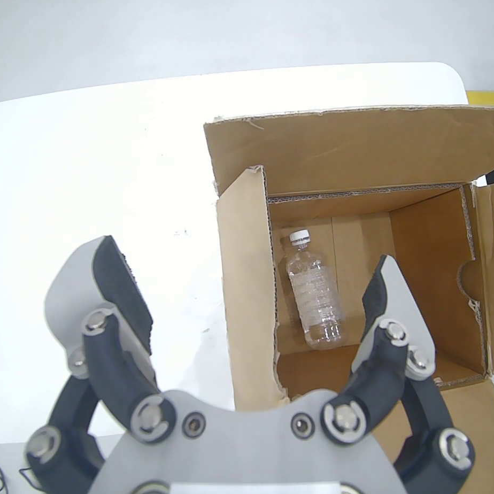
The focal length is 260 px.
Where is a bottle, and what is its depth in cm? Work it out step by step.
Pixel: (313, 283)
Edges: (299, 230), (330, 347)
Size in the image = sqrt((330 - 299)^2 + (347 - 230)^2) = 121 px
Real size: about 19.9 cm
Distance = focal length * real size / size in the image = 260 * 19.9 / 121 = 42.8 cm
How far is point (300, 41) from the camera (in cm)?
112.7
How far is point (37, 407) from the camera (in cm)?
39.6
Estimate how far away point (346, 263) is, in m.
0.441
